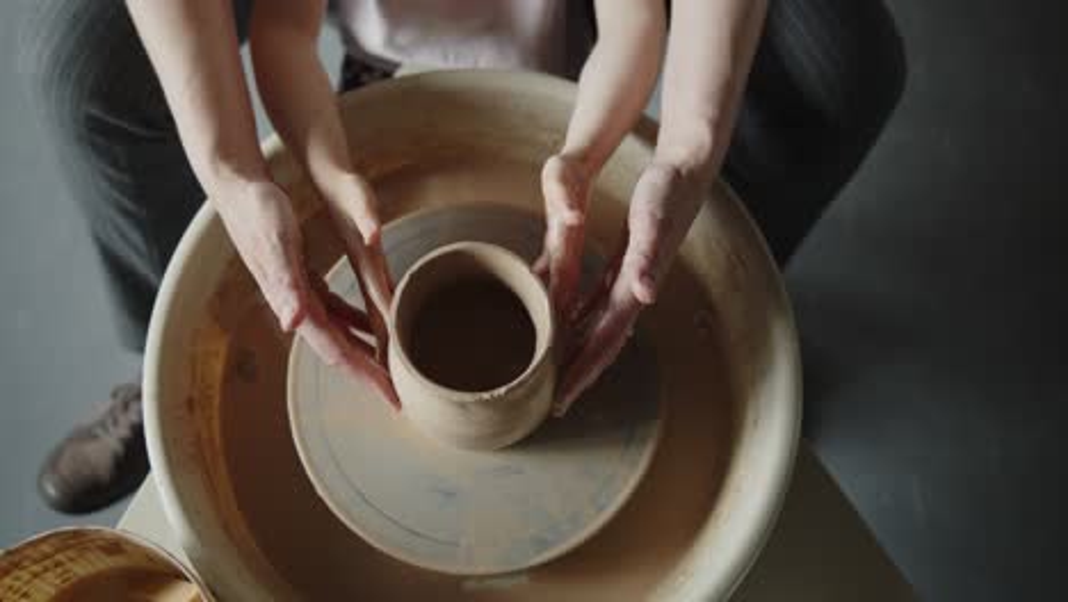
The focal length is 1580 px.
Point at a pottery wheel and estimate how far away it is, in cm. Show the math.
Location: (468, 484)
Edges: (290, 384), (633, 489)
Apparent span = √((633 − 290)² + (489 − 384)²) = 359 px
Real span ≈ 25.9 cm
Distance = focal length × real span / apparent span = 1580 × 25.9 / 359 = 114.0 cm
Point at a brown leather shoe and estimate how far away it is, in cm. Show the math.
Location: (99, 459)
Edges: (55, 509), (140, 386)
Apparent span = √((140 − 55)² + (509 − 386)²) = 150 px
Real span ≈ 16.0 cm
Distance = focal length × real span / apparent span = 1580 × 16.0 / 150 = 168.5 cm
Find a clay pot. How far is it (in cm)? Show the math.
Location: (473, 404)
Edges: (459, 242), (484, 448)
Apparent span = √((484 − 459)² + (448 − 242)²) = 208 px
Real span ≈ 14.0 cm
Distance = focal length × real span / apparent span = 1580 × 14.0 / 208 = 106.3 cm
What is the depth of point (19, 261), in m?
1.845
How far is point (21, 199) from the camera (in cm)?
188.5
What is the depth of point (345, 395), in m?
1.168
